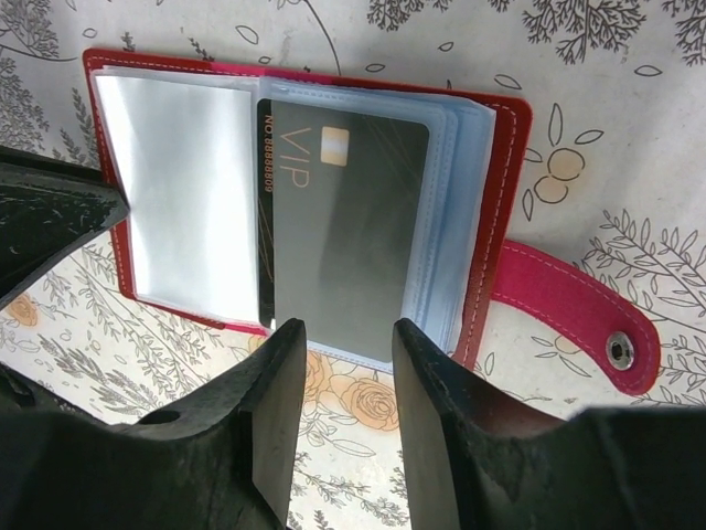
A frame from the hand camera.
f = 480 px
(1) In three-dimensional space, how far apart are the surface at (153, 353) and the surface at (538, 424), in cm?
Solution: 21.6 centimeters
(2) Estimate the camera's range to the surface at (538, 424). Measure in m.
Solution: Estimated at 0.067 meters.
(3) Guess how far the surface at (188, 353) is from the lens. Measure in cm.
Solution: Roughly 22.9 centimeters from the viewpoint.
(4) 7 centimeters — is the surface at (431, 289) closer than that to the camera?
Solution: No
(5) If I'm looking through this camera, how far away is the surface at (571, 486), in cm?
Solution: I'd say 3.5 centimeters.
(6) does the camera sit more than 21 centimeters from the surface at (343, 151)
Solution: No
